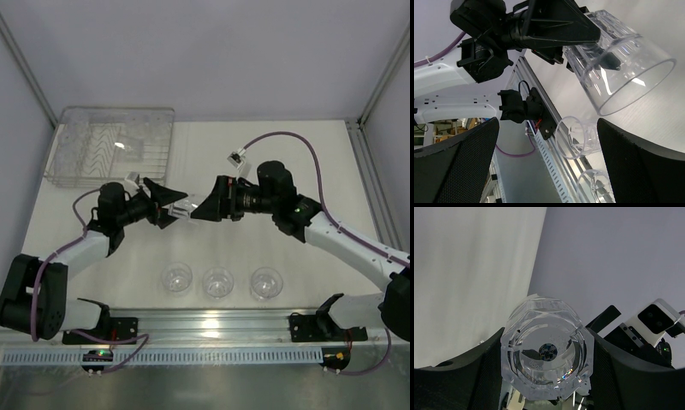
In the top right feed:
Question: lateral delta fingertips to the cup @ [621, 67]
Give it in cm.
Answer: Estimate: 6.3 cm right.

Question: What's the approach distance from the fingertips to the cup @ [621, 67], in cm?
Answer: Something like 2.9 cm.

